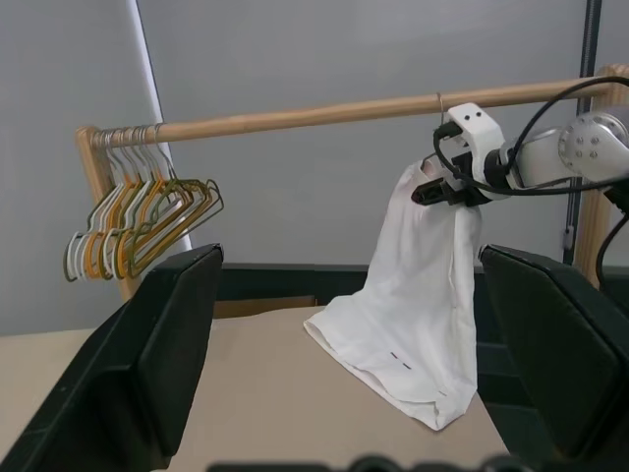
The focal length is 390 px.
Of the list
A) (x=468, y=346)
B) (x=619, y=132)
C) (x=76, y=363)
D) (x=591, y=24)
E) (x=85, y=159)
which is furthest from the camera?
(x=591, y=24)

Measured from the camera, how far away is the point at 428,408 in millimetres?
421

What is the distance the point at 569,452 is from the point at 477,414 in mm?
390

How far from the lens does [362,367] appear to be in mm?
495

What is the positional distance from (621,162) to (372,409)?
334 mm

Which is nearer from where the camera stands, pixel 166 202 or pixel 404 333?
pixel 404 333

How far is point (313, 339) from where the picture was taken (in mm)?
571

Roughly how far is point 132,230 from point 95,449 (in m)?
0.515

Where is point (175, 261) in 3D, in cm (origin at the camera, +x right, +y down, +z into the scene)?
(-3.0, 0.5, 8.5)

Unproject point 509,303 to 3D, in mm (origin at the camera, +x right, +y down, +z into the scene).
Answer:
(47, 16, 91)

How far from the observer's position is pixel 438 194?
46.9 centimetres

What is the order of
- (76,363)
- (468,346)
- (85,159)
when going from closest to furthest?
1. (76,363)
2. (468,346)
3. (85,159)

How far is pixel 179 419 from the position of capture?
0.073 m

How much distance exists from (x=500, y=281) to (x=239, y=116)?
525 mm

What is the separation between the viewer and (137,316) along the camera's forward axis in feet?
0.220

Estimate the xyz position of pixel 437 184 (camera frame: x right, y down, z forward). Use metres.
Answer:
(0.151, -0.064, 0.468)

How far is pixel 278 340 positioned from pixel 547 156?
416mm

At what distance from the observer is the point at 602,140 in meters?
0.312

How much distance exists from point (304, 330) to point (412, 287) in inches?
6.99

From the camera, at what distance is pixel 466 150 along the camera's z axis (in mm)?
436

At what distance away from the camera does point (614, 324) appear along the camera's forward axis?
0.211 feet

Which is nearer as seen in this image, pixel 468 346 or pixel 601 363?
pixel 601 363
